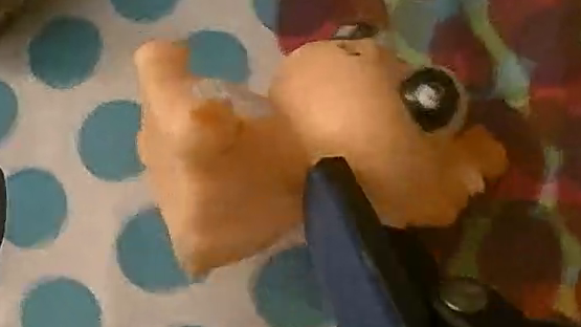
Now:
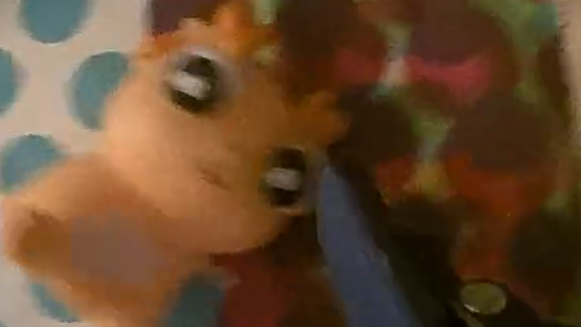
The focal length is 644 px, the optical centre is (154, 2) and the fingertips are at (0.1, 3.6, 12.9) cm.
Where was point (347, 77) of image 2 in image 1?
[511, 192]
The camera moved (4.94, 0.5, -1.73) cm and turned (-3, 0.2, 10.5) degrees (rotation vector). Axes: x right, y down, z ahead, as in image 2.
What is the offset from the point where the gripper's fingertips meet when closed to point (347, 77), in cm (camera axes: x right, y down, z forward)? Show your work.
Match in image 1: (511, 192)
Lens distortion: too large to triangulate
Depth by eye ≈ 16.9 cm
Right of the camera = (x − centre x) × depth ÷ focal length = (347 − 154) × 16.9 ÷ 644 = 5.1 cm
Down from the camera = (y − centre y) × depth ÷ focal length = (77 − 2) × 16.9 ÷ 644 = 2.0 cm
Offset = (right, down, depth) − fingertips = (5.1, 2.0, 16.9) − (0.1, 3.6, 12.9) = (5.0, -1.6, 4.0) cm
Would the fingertips close on that exact spot? no
